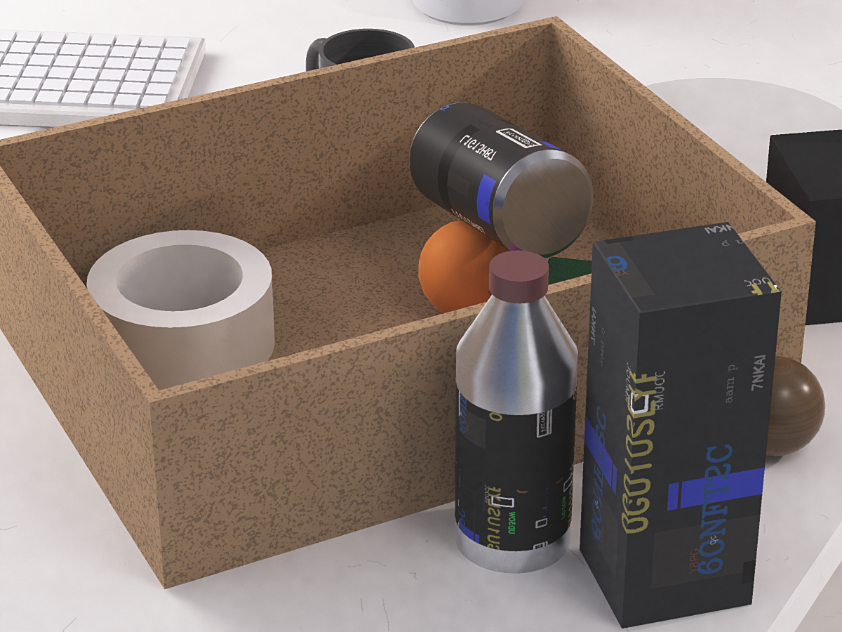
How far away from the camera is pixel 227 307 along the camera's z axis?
4.498 feet

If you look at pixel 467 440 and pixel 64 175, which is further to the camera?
pixel 64 175

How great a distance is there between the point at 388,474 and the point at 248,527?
83 mm

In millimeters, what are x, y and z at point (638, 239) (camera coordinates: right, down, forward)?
(107, -38, 1155)

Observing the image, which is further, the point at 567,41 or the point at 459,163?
the point at 567,41

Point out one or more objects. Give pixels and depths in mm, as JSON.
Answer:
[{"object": "box", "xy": [676, 420], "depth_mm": 1140}]

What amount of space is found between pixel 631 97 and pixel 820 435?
25.4cm

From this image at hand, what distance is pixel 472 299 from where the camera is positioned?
1416 mm

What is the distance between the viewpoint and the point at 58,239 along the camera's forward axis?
1445 millimetres

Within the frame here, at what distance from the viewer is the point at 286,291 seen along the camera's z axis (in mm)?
1476

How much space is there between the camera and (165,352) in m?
1.362

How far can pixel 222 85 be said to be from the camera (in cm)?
172.3

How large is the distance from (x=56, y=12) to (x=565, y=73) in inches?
19.23

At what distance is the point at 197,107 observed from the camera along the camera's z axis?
144.3cm

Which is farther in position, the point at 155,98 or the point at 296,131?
the point at 155,98

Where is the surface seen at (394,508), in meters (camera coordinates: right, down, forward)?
(-0.014, 0.106, 1.279)

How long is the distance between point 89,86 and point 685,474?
688mm

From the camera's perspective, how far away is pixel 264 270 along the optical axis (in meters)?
1.405
